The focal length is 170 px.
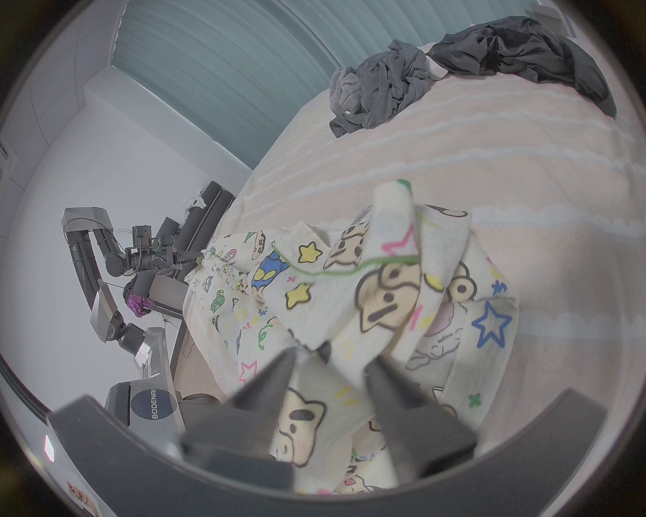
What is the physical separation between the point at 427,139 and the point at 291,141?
0.57 meters

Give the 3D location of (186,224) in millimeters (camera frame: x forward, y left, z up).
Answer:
(1574, 1475, 367)

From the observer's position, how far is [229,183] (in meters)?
1.95

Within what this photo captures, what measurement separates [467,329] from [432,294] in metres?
0.04

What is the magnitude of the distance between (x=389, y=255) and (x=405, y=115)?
0.29 metres

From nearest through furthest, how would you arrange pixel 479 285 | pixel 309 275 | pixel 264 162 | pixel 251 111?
pixel 479 285 < pixel 309 275 < pixel 264 162 < pixel 251 111

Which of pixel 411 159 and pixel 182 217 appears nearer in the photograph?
pixel 411 159

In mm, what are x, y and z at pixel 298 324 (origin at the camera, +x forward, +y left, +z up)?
(121, 17, -48)

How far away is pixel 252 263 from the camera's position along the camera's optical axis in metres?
0.28

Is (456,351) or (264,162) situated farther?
(264,162)

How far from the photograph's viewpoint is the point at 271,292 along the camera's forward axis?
5.40 inches

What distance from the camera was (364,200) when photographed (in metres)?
0.19

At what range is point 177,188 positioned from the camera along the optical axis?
1532mm

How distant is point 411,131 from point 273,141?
2.04m

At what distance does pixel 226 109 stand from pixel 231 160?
2.222 ft

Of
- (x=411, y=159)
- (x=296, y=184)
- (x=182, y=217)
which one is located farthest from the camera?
(x=182, y=217)

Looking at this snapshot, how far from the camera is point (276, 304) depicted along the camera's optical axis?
0.13 metres

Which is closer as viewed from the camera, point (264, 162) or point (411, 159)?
point (411, 159)

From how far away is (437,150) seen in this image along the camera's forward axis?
15.3cm

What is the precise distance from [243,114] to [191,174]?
0.90 m

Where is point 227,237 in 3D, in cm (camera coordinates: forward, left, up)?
(39.1, 23.1, 5.0)

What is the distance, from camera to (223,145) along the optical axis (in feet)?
5.92

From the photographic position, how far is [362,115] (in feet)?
0.83
